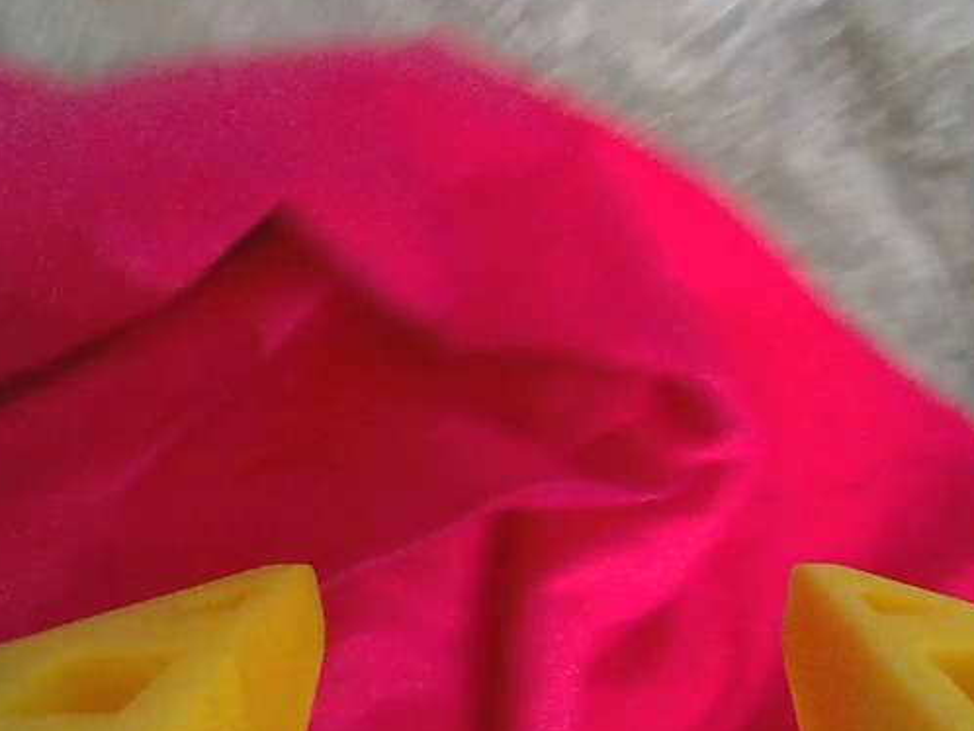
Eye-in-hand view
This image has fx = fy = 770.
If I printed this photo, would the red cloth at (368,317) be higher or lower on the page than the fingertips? higher
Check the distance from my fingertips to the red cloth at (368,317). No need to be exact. 3 inches
